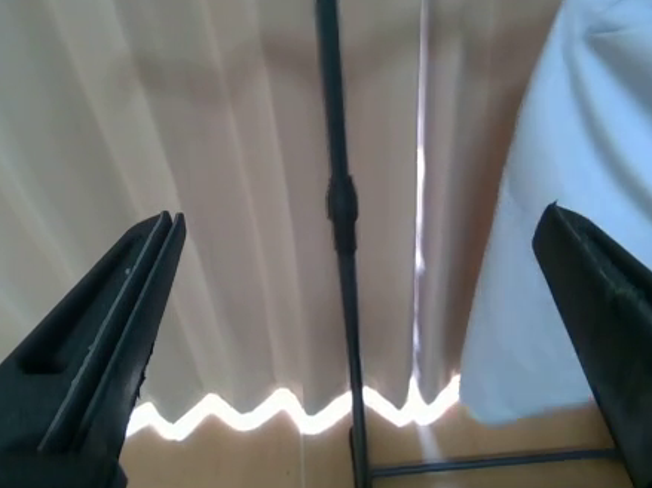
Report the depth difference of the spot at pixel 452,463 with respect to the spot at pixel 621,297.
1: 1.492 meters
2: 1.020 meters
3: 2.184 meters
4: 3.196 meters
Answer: 2
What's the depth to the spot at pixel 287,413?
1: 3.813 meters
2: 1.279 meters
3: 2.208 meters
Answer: 2
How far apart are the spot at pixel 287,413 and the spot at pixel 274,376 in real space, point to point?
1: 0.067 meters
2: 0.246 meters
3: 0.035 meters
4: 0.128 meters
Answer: 4
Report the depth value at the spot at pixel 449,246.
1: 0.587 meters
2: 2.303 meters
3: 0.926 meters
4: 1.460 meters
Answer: 3
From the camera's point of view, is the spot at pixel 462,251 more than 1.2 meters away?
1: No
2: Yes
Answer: 1
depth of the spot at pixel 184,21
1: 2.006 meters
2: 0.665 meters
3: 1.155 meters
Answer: 2
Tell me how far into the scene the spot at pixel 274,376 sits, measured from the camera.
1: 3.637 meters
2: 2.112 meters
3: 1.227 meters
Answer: 3
